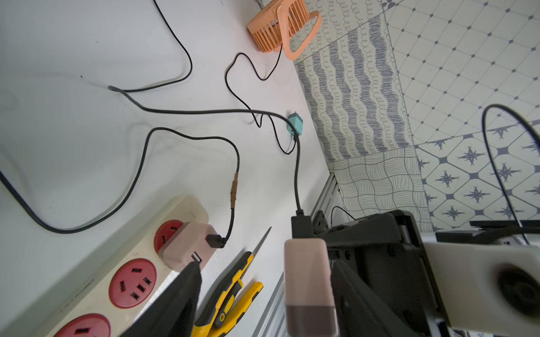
> How far are the tips of the gripper jaws from the power strip at <135, 256>?
A) 32 mm B) 308 mm C) 145 mm D) 68 mm
C
